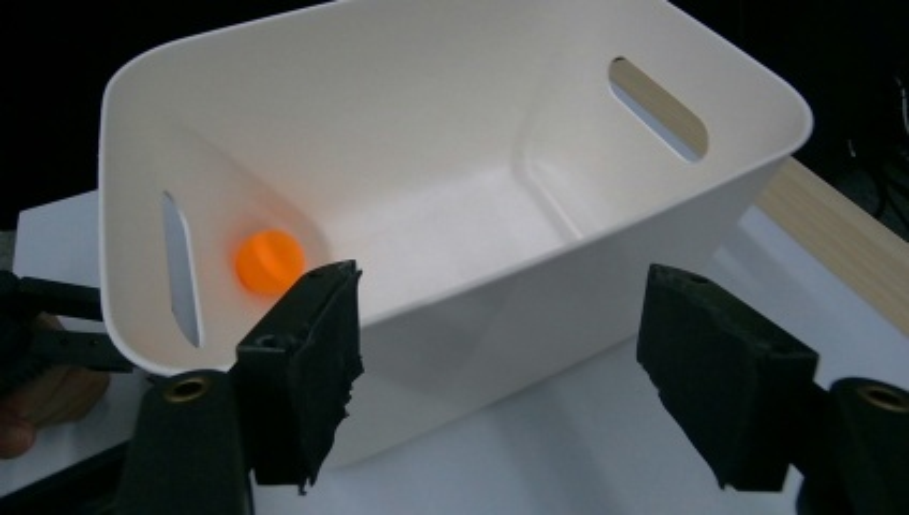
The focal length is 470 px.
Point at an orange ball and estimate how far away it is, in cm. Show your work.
Location: (269, 260)
Endpoints: (243, 287), (292, 238)
Size in pixels = sqrt((292 - 243)**2 + (287 - 238)**2) = 69 px
Actual size ~ 3.9 cm
Distance from the camera = focal length * actual size / size in pixels = 470 * 3.9 / 69 = 26.6 cm
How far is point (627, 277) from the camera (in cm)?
18.7
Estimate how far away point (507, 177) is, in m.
0.36
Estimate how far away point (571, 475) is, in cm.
24.1
